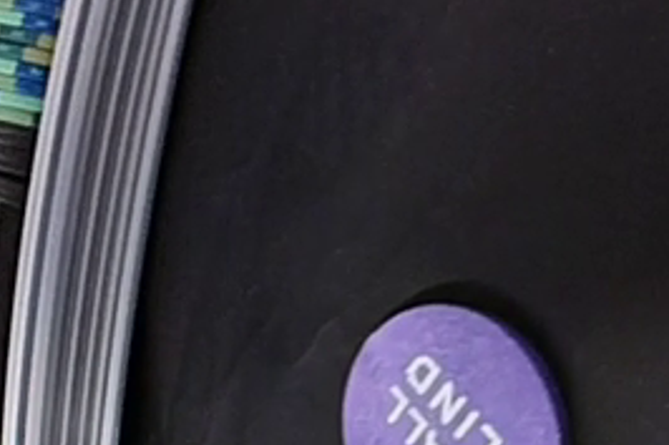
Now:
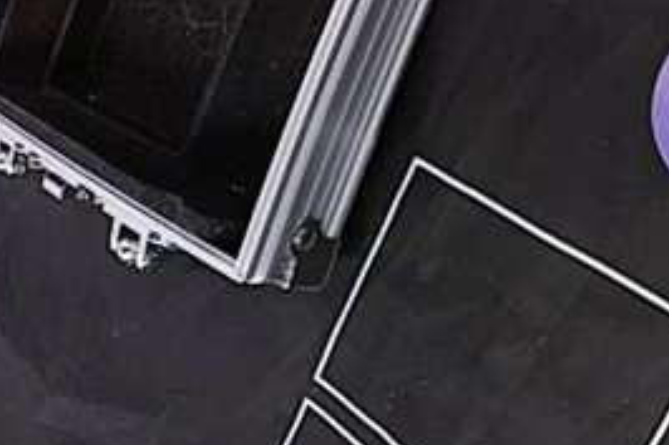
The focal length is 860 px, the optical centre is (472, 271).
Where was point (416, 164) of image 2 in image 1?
out of view
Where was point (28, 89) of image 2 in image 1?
out of view
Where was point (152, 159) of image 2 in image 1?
out of view
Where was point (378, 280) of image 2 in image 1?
out of view
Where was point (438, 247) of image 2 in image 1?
out of view
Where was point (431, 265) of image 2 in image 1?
out of view
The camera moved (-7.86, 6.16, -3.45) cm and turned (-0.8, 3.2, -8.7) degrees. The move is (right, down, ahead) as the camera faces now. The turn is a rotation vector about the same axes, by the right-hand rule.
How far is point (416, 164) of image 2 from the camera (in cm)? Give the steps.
In image 1: out of view, so can't triangulate
Estimated depth ≈ 22.9 cm
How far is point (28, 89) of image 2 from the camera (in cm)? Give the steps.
In image 1: out of view, so can't triangulate
Estimated depth ≈ 29.3 cm
